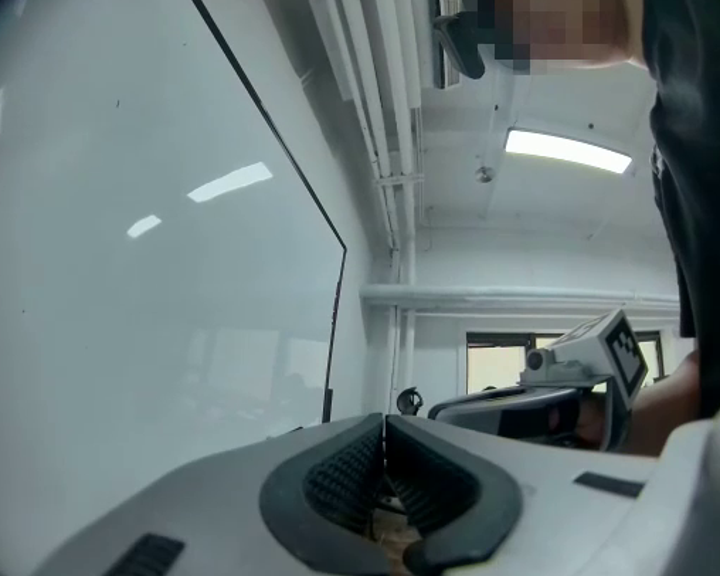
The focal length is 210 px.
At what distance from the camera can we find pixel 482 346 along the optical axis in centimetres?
224.8

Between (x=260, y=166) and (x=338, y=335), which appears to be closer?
(x=260, y=166)

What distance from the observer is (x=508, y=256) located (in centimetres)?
230.5

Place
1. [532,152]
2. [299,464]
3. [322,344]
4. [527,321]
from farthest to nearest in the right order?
[527,321], [532,152], [322,344], [299,464]

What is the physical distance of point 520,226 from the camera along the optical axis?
2440 millimetres

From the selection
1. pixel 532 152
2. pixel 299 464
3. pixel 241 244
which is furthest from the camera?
pixel 532 152

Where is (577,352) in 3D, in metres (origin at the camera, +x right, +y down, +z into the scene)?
(0.179, 0.050, 0.119)

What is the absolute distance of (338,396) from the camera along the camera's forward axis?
1576mm

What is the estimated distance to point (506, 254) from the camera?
231.6 centimetres

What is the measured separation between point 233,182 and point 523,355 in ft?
10.115

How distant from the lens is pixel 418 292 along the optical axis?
197.8cm

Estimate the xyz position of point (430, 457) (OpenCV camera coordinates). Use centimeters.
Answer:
(2.6, 6.6, 6.6)

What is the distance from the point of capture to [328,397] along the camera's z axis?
703 millimetres

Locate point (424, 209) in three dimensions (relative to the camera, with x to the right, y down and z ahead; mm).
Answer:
(843, -1070, 2715)

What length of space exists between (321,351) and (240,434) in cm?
38.0

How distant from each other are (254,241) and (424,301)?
1.875 m

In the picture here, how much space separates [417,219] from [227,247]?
2571 millimetres

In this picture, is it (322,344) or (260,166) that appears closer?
(260,166)

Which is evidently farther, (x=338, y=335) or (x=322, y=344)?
(x=338, y=335)

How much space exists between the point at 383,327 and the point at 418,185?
1675mm

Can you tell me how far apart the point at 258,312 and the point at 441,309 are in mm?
2227

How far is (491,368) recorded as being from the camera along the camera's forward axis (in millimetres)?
2140

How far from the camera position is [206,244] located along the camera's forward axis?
1.050ft
